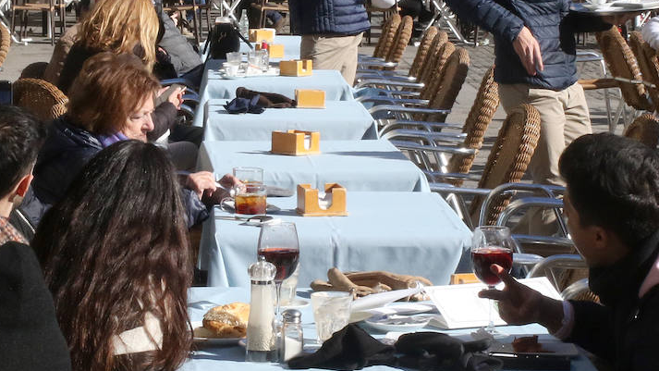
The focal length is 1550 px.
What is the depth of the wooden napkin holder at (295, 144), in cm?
641.0
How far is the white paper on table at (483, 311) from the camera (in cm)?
393.2
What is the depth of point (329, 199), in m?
5.102
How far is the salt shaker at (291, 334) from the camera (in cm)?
351.8
